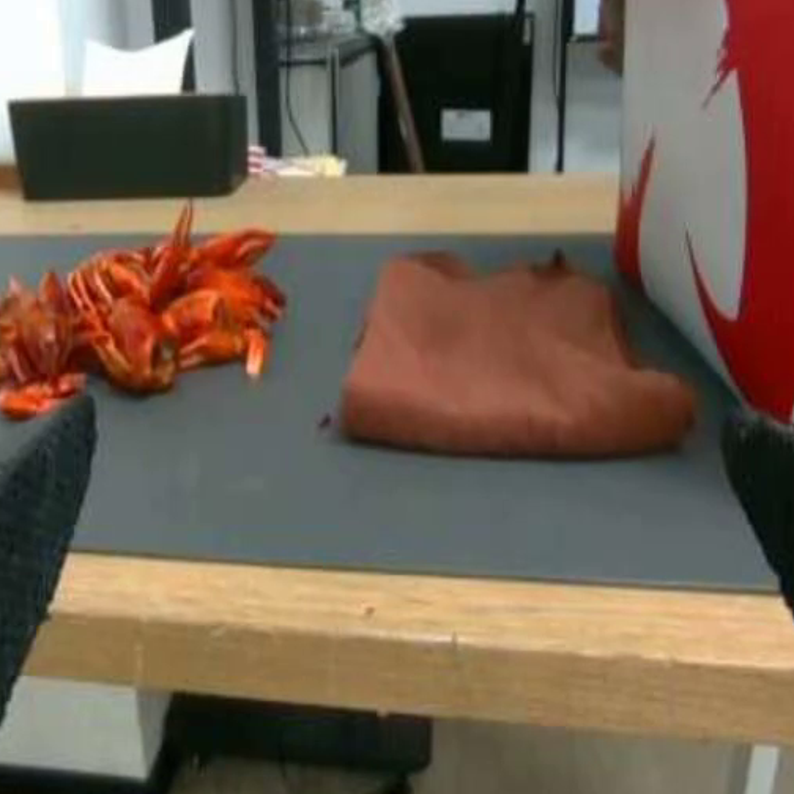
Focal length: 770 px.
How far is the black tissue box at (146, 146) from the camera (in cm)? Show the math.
Physical span: about 25.0 cm
Edges: (15, 149), (247, 144)
Span in pixels = sqrt((247 - 15)^2 + (149 - 144)^2) = 232 px
Depth = focal length * physical span / span in pixels = 770 * 25.0 / 232 = 83.0 cm
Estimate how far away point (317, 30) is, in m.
2.078
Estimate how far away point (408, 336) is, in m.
0.400
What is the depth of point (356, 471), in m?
0.324
